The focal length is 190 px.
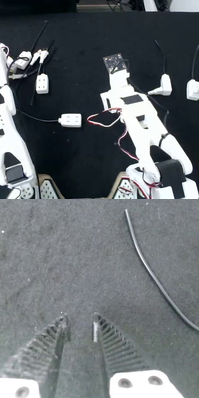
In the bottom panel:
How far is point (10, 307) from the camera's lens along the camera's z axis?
150mm

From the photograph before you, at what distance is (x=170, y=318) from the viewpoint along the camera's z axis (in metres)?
0.16

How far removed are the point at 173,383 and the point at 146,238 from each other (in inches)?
4.73

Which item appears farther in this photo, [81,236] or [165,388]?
[81,236]

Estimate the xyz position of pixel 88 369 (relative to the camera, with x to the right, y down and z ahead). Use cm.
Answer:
(-0.9, 5.7, 15.3)

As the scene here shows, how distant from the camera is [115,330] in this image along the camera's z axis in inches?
4.56

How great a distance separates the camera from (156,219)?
160mm

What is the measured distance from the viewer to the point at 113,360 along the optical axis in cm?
9.6

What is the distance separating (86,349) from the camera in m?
0.15

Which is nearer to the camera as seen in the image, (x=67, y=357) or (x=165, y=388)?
(x=165, y=388)

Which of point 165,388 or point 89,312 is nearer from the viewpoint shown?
point 165,388

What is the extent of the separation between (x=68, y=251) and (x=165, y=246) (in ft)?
0.26

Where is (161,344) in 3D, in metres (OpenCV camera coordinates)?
(0.050, 0.037, 0.157)

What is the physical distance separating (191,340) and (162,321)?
0.03 metres

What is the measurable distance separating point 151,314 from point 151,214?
83mm

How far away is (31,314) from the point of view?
151 mm

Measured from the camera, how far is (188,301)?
0.16 m

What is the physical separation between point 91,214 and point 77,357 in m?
0.12

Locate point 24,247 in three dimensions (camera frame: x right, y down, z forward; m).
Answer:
(-0.062, -0.042, 0.152)

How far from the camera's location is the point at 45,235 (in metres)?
0.15

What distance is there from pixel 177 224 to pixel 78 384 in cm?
15.4
